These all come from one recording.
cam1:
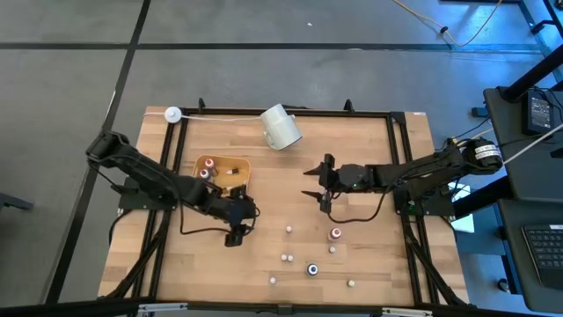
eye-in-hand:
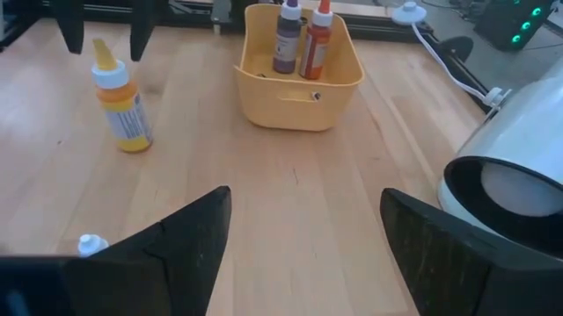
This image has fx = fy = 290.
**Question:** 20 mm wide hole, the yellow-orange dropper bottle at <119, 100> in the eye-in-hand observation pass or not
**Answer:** no

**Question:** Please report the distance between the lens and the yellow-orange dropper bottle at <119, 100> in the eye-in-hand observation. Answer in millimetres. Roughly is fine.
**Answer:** ~259 mm

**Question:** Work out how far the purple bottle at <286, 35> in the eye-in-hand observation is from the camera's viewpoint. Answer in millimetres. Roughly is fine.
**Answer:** ~376 mm

